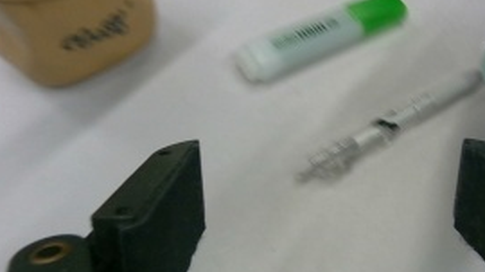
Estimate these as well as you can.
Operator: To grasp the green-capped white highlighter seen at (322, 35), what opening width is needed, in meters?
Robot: around 0.024 m
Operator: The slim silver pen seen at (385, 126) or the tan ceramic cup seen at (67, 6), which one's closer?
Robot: the tan ceramic cup
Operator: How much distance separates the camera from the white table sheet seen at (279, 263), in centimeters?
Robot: around 18.6 cm
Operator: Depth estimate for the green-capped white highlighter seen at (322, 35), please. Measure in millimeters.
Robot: around 238 mm
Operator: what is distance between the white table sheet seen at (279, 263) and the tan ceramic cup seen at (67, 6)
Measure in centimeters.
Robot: around 15.2 cm
